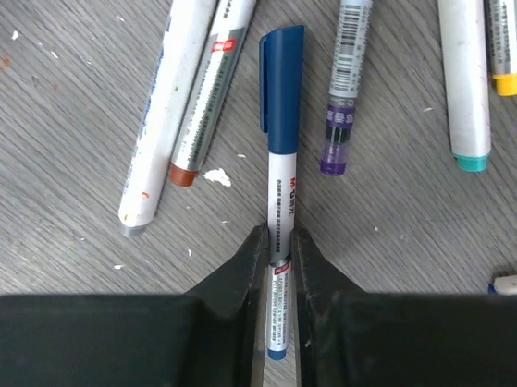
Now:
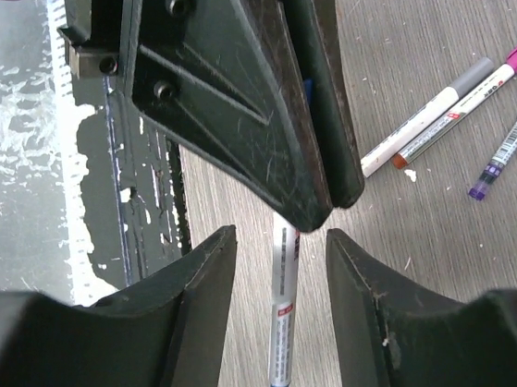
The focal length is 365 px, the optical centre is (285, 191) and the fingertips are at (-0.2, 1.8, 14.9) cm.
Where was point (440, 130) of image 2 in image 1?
[216, 86]
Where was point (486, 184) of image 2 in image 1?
[337, 145]
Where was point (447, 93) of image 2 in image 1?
out of view
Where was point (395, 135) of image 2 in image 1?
[145, 135]
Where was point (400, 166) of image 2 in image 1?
[190, 181]
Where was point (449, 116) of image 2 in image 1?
[216, 51]
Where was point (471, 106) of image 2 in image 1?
[245, 7]
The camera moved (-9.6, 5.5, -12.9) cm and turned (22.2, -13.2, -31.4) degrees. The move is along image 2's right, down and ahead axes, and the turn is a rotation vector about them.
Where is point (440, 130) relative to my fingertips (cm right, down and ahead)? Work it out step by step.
Same point in image 1: (216, 86)
Lens distortion: small
Without the rotation = (216, 86) rotated by (-22.2, 13.2, 31.4) degrees = (323, 227)
Parallax in x = 323 - 440 = -117 px
Pixels from centre = 323 - 285 = 38 px
Depth = (focal length * move right - pixels from centre * move ahead) / parallax = (365 * (-9.6) - 38 * (-12.9)) / (-117) = (-3504 - (-490.2)) / (-117) = -3013.8 / (-117) = 25.8 cm
Right of the camera = (x - centre x) * depth / focal length = (440 - 285) * 25.8 / 365 = 11.0 cm
Down from the camera = (y - centre y) * depth / focal length = (130 - 191) * 25.8 / 365 = -4.3 cm
Offset = (right, down, depth) - fingertips = (11.0, -4.3, 25.8) - (-0.2, 1.8, 14.9) = (11.2, -6.1, 10.9) cm
Between the fingers? no
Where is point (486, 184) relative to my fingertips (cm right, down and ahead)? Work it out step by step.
Same point in image 1: (337, 145)
Lens distortion: small
Without the rotation = (337, 145) rotated by (-22.2, 13.2, 31.4) degrees = (406, 347)
Parallax in y = 347 - 184 = 163 px
Pixels from centre = 347 - 191 = 156 px
Depth = (focal length * move down - pixels from centre * move ahead) / parallax = (365 * 5.5 - 156 * (-12.9)) / 163 = (2007.5 - (-2012.4)) / 163 = 4019.9 / 163 = 24.7 cm
Right of the camera = (x - centre x) * depth / focal length = (486 - 285) * 24.7 / 365 = 13.6 cm
Down from the camera = (y - centre y) * depth / focal length = (184 - 191) * 24.7 / 365 = -0.5 cm
Offset = (right, down, depth) - fingertips = (13.6, -0.5, 24.7) - (-0.2, 1.8, 14.9) = (13.8, -2.3, 9.8) cm
Between the fingers? no
